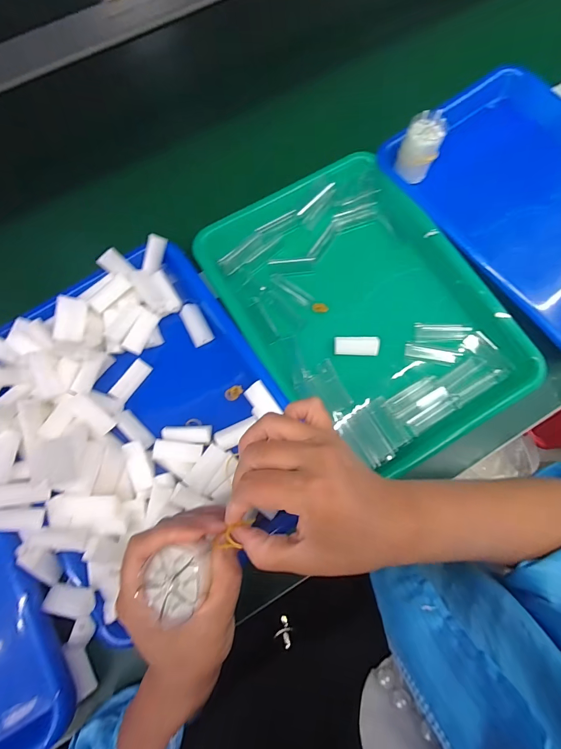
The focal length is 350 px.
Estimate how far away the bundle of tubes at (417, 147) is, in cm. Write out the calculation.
Endpoints: (434, 110), (407, 183)
True size ≈ 8.8 cm
Size in the image = √((434 - 407)² + (183 - 110)²) = 78 px
Depth = focal length × true size / size in the image = 350 × 8.8 / 78 = 39.5 cm
